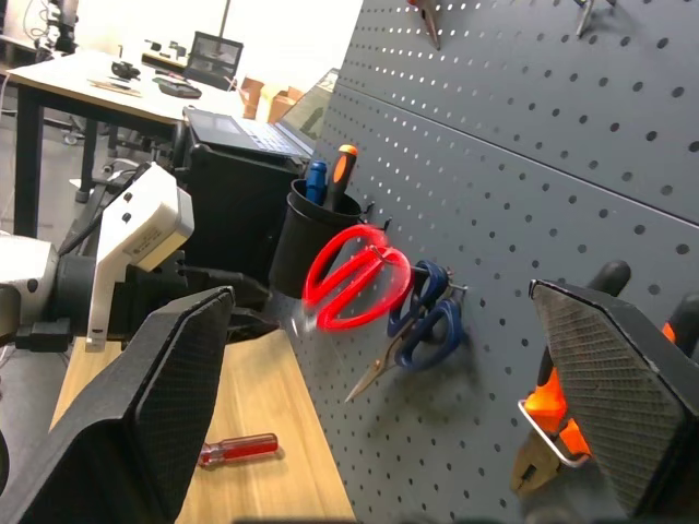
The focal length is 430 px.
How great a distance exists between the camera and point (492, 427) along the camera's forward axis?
299 millimetres

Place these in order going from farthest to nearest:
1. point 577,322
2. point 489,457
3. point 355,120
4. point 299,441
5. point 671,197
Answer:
point 355,120, point 299,441, point 489,457, point 671,197, point 577,322

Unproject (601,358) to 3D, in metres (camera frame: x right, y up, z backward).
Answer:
(0.048, -0.017, -0.079)

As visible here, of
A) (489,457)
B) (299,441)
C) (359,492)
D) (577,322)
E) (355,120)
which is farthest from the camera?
(355,120)

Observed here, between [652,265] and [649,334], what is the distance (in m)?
0.185

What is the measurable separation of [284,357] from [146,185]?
1.481ft

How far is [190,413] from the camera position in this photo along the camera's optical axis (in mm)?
79

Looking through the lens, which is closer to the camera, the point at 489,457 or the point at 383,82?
the point at 489,457

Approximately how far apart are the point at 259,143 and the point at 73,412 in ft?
2.994

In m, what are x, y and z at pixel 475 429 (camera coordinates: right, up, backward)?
(0.096, -0.119, -0.312)

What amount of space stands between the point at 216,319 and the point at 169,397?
0.084 ft

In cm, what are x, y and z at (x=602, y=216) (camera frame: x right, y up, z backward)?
(15.1, 2.8, -24.9)

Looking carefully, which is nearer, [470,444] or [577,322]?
[577,322]

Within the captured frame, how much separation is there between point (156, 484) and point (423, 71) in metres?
0.458

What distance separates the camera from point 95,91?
3.920 feet

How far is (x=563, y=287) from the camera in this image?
96 mm

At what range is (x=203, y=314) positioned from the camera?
0.087 metres

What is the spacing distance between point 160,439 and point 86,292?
8.40 inches

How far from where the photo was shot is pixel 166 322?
0.258ft

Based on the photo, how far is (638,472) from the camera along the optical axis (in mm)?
69

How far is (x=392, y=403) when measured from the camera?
0.411m

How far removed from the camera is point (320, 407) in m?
0.555
